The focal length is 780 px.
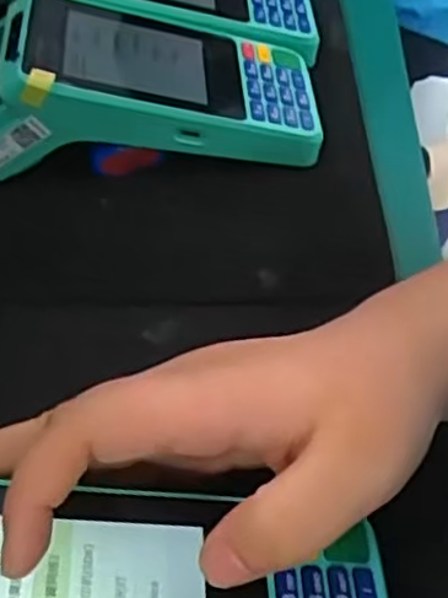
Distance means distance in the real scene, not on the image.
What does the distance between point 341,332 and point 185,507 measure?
0.07m

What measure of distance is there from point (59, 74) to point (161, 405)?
0.629 ft

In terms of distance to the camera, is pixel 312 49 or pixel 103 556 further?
pixel 312 49

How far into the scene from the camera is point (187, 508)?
23.2 centimetres

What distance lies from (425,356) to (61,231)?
0.626ft

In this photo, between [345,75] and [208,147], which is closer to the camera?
[208,147]

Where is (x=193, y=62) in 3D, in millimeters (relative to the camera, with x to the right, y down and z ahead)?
(-15, -115, 375)

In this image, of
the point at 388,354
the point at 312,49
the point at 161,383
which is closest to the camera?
the point at 161,383

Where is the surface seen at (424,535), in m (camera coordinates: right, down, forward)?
(0.066, 0.078, 0.257)

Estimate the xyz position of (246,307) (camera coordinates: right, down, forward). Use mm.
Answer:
(9, 4, 333)

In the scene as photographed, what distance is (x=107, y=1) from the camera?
1.256ft

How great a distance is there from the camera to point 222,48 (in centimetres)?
39.6

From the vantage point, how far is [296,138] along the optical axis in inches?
14.29

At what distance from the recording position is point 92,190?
369mm

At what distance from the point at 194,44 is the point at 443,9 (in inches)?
23.77

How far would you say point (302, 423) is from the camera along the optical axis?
0.672ft

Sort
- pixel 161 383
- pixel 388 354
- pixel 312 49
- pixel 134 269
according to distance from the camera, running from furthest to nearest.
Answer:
pixel 312 49
pixel 134 269
pixel 388 354
pixel 161 383

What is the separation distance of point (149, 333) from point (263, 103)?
0.409 ft

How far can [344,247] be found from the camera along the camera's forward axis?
35.4cm

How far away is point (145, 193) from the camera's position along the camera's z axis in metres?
0.36

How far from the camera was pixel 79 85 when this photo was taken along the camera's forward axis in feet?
1.11

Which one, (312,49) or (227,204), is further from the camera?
(312,49)

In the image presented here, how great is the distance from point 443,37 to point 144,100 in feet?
2.33
